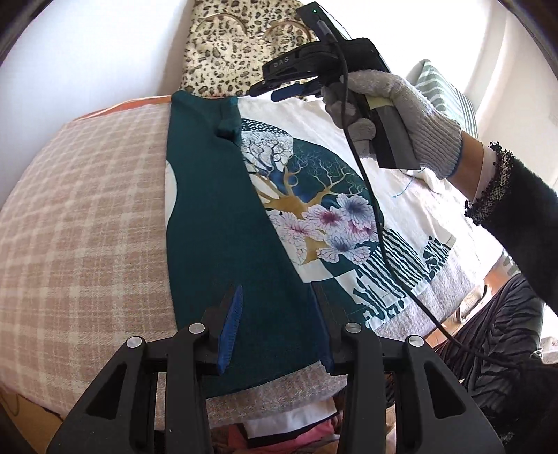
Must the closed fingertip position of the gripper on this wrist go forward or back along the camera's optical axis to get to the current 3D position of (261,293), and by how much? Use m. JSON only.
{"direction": "forward", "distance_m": 0.026}

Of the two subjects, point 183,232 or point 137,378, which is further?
point 183,232

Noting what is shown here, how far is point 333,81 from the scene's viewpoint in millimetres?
171

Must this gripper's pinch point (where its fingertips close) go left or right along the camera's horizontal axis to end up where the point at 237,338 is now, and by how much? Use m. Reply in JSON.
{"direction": "left", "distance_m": 0.025}

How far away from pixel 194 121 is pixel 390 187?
357mm

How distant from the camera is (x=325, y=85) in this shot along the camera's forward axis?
181 millimetres

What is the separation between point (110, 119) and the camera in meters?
0.32

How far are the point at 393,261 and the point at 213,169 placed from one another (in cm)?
22.9

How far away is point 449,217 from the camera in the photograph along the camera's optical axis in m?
0.33

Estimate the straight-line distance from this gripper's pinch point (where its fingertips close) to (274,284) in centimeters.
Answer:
3.4

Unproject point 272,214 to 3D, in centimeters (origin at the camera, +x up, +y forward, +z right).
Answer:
(1.7, 21.4, -0.2)

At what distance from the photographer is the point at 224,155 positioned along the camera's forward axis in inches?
10.15

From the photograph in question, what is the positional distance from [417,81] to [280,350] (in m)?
1.07

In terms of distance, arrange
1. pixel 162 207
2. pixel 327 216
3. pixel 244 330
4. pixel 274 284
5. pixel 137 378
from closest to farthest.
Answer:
1. pixel 137 378
2. pixel 244 330
3. pixel 274 284
4. pixel 162 207
5. pixel 327 216

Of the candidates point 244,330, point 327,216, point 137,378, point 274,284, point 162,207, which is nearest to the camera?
point 137,378

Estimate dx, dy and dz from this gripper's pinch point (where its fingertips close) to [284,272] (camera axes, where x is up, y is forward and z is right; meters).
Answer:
(0.001, 0.042, 0.008)

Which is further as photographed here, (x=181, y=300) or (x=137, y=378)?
(x=181, y=300)

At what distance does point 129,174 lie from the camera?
216 millimetres

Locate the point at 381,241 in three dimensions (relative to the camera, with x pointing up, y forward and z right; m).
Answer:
(-0.011, 0.214, 0.116)

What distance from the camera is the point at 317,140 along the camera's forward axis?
14.24 inches

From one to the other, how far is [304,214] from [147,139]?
10.61 inches

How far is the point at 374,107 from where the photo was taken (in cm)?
16.0

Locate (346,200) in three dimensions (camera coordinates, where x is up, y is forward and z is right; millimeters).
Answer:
(39, 260, 90)

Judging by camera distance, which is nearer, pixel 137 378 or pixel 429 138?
pixel 137 378

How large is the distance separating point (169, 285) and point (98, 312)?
0.220 feet

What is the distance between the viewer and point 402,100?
13.9 centimetres

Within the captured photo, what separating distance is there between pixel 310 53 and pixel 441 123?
0.447 feet
